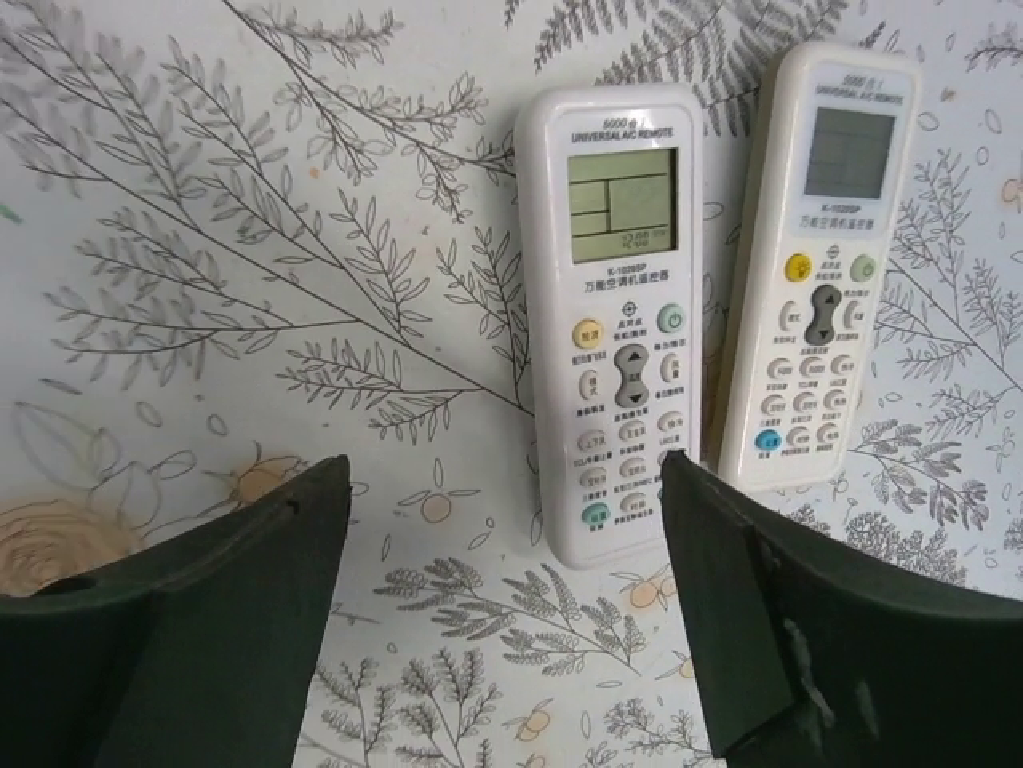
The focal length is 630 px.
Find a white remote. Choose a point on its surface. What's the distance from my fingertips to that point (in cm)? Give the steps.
Where the fingertips would meet: at (506, 472), depth: about 14.9 cm
White remote: at (609, 160), depth: about 15.4 cm
Forward = object depth - fingertip depth = 15.4 - 14.9 = 0.5 cm
Right of the fingertips: about 2.5 cm
Down from the fingertips: about -7.6 cm
Straight-line distance = sqrt(forward^2 + right^2 + down^2) = sqrt(0.5^2 + 2.5^2 + (-7.6)^2) = 8.0 cm
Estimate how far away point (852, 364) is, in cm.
19.5
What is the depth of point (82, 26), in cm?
12.6
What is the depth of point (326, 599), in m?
0.129
